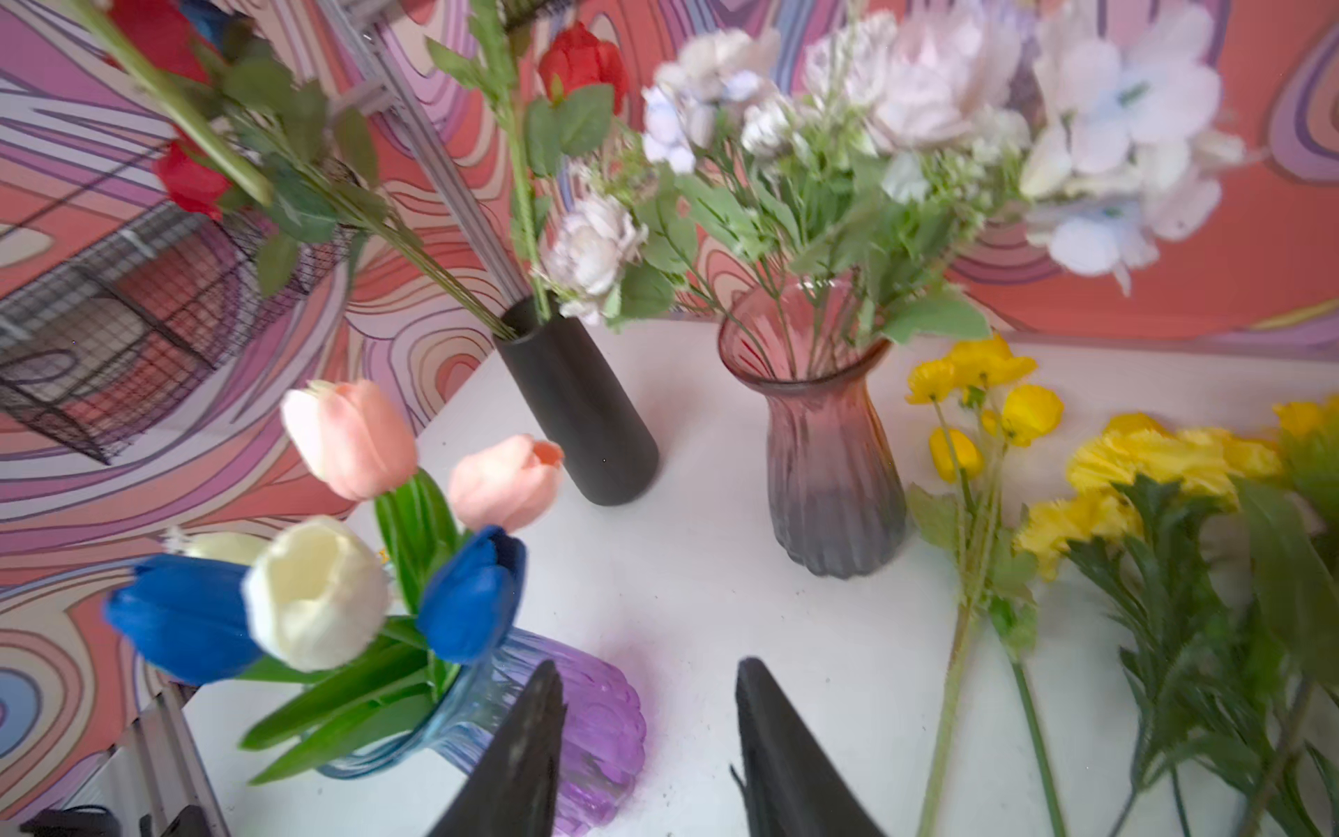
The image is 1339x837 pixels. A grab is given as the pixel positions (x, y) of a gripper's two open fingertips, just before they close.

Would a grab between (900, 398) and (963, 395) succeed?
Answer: Yes

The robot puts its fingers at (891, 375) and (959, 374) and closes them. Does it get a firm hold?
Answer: No

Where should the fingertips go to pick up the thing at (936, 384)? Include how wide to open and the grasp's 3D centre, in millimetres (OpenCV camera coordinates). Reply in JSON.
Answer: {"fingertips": [[896, 391], [967, 393]], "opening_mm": 55, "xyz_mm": [258, -21, 425]}

